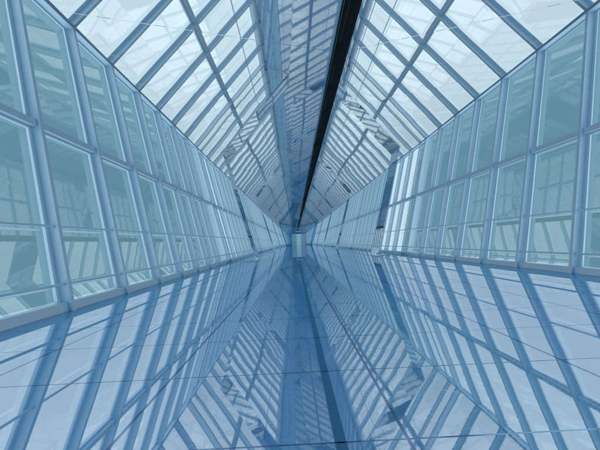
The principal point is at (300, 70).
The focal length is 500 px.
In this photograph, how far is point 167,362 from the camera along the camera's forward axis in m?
2.90

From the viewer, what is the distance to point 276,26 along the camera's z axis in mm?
7517

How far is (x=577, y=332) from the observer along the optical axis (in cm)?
325

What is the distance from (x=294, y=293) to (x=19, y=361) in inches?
156

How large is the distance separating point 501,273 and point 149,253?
6.42 m

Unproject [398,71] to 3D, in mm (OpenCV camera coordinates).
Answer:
(1990, 16, 9999)

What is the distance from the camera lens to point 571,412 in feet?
6.00

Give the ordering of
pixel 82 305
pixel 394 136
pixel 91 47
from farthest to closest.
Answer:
pixel 394 136 → pixel 91 47 → pixel 82 305

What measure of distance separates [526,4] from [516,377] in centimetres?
687

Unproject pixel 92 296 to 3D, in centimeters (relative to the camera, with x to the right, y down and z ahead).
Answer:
(-266, 290, 636)

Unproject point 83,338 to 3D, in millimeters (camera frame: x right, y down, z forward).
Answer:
(-1659, 2057, 3801)

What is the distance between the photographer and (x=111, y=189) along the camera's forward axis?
26153mm

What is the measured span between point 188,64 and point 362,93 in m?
3.81

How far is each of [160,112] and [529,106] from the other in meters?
28.4

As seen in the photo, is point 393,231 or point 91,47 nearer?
point 91,47

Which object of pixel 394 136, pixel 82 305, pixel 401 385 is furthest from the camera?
pixel 394 136

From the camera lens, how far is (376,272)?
9958mm

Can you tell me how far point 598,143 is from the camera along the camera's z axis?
112 feet

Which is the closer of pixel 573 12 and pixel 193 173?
pixel 573 12

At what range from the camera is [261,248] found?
123 feet

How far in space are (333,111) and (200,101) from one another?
11.4 ft

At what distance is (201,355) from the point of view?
9.96 feet

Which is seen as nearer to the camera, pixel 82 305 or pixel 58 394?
pixel 58 394
